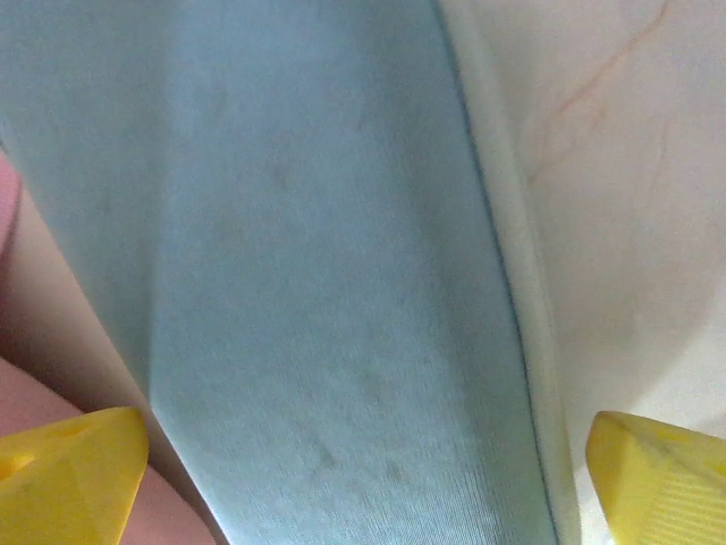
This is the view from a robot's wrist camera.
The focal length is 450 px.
Comparing how far the spot at x=649, y=241 and the spot at x=666, y=460 are from the camera, the farther is the spot at x=649, y=241.
Seen from the camera, the spot at x=538, y=128 lies at a depth of 9.0 centimeters.
The depth at the spot at x=625, y=143 is 8.8 centimeters.
The camera sees the spot at x=692, y=469 at a depth of 6.7 centimeters.
The distance between the camera and the spot at x=602, y=67 comes out to 8.3 centimeters.
